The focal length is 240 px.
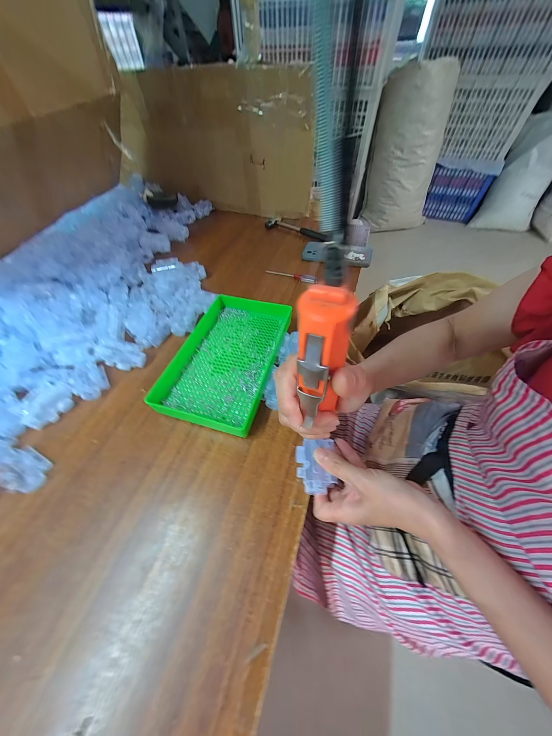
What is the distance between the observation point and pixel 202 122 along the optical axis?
0.574 metres

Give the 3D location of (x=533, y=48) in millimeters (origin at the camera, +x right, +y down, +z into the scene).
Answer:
(1318, -1635, 1215)

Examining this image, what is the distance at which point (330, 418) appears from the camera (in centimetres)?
20.5

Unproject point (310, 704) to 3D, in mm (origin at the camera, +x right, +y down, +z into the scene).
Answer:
(86, 832, 587)

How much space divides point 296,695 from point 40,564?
0.755 meters

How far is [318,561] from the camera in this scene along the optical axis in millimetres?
346

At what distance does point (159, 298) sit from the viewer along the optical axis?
469mm

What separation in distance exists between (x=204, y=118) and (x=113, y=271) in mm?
435

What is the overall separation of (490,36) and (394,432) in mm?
2181

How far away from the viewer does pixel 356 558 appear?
12.87 inches

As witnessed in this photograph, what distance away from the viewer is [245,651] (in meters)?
0.211

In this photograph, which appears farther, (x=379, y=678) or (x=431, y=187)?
(x=431, y=187)

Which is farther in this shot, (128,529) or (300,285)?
(300,285)

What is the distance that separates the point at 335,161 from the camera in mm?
1350

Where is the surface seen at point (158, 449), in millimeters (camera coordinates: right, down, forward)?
(-161, 111, 324)

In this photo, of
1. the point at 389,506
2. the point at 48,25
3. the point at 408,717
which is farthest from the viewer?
the point at 408,717

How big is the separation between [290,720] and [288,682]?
0.195ft

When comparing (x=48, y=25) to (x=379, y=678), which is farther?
(x=379, y=678)

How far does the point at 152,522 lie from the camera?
0.271 m

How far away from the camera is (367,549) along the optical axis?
0.325 m

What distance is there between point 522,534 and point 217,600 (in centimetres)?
30.4

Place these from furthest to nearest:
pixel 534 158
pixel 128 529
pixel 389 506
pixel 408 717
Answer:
pixel 534 158, pixel 408 717, pixel 128 529, pixel 389 506

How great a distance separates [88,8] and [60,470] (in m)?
0.797
